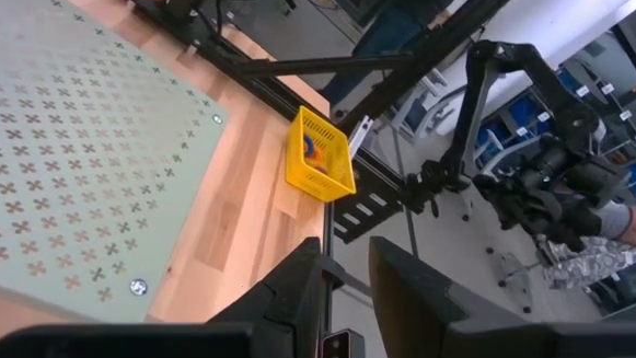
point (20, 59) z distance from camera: 22.2 cm
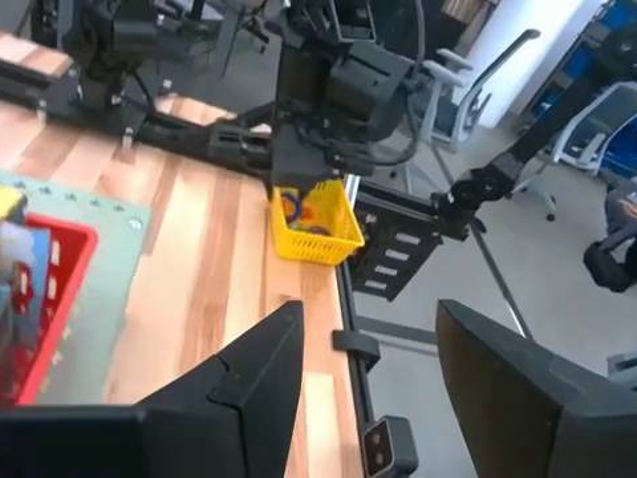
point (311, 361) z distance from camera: 46.8 cm
